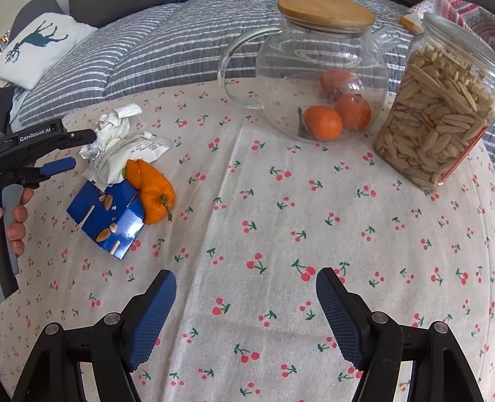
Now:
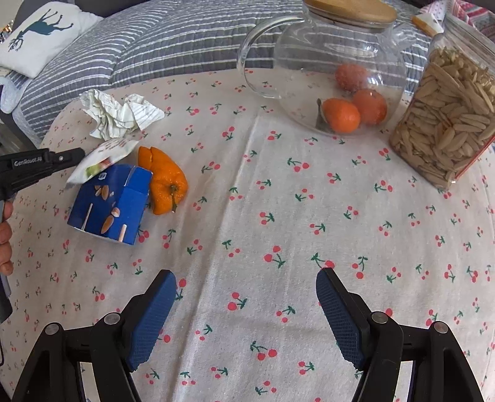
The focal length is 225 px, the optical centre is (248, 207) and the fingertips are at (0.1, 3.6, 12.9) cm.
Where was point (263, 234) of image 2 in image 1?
[246, 241]
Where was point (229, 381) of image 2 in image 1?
[215, 382]
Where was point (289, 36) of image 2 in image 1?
[270, 45]
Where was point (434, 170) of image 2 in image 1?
[420, 173]
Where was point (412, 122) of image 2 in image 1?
[395, 125]
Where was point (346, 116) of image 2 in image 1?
[328, 123]
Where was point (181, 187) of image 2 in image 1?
[170, 197]
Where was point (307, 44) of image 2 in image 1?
[287, 52]
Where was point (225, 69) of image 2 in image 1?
[213, 80]
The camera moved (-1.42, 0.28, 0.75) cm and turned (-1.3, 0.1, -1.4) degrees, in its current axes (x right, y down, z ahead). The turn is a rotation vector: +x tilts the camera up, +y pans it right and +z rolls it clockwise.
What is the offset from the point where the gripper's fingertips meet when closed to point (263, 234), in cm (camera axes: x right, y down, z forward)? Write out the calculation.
Match in image 1: (246, 241)
Lens distortion: small
With the camera's turn undone = (246, 241) rotated by (1.3, -0.1, 1.4) degrees = (245, 236)
Shift in x = 245 − 263 = -18 px
Pixels from centre = 245 − 248 = -3 px
Depth = (focal length × move right − pixels from centre × move ahead) ÷ shift = (225 × (-1.42) − (-3) × 0.75) ÷ (-18) = (-319.5 − (-2.25)) ÷ (-18) = -317.25 ÷ (-18) = 17.6 cm
Right of the camera = (x − centre x) × depth ÷ focal length = (263 − 248) × 17.6 ÷ 225 = 1.2 cm
Down from the camera = (y − centre y) × depth ÷ focal length = (234 − 207) × 17.6 ÷ 225 = 2.1 cm
From the fingertips = (right, down, depth) − fingertips = (1.2, 2.1, 17.6) − (0.1, 3.6, 12.9) = (1.1, -1.5, 4.7) cm
If I closed now, would that point be between the fingertips? no
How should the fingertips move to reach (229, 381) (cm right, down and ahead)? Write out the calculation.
Match in image 1: (215, 382)
Lens distortion: too large to triangulate
Estimated depth ≈ 12.3 cm
Right of the camera ≈ -1.3 cm
Down from the camera ≈ 12.2 cm
From the fingertips = (right, down, depth) − fingertips = (-1.3, 12.2, 12.3) − (0.1, 3.6, 12.9) = (-1.4, 8.6, -0.6) cm
If I closed now, would that point be between the fingertips? no
